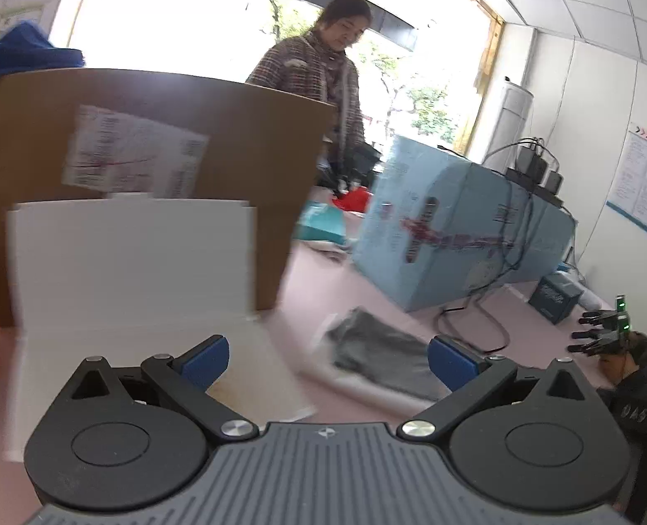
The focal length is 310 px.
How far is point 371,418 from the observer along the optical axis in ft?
1.022

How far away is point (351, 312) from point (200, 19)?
312.2cm

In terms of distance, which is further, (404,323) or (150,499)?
(404,323)

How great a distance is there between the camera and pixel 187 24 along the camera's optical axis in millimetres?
2064

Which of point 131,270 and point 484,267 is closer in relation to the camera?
point 131,270

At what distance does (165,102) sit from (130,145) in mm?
49

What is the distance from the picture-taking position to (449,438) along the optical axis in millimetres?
60

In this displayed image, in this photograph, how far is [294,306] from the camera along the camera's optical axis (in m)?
0.463

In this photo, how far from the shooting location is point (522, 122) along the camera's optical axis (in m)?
1.946

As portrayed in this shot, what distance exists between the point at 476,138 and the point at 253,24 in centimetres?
251.1

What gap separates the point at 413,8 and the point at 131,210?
4047 mm

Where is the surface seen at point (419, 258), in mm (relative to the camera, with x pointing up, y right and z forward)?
(6, 160, 506)

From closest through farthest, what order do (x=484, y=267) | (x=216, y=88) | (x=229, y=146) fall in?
(x=216, y=88)
(x=229, y=146)
(x=484, y=267)

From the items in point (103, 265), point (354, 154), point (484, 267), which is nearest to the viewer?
point (103, 265)

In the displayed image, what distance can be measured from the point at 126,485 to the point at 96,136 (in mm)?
281

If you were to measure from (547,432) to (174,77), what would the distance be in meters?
0.322

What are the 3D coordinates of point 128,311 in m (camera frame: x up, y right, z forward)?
(-0.038, -0.151, 0.205)

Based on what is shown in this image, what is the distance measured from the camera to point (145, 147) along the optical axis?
0.238 meters

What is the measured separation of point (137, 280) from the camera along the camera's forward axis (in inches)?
8.16

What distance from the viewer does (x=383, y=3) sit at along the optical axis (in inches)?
107.85

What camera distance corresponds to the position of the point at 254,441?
0.056 m

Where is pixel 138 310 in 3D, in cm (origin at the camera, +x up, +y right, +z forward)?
(-3.7, -14.5, 21.0)

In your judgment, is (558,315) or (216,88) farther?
(558,315)
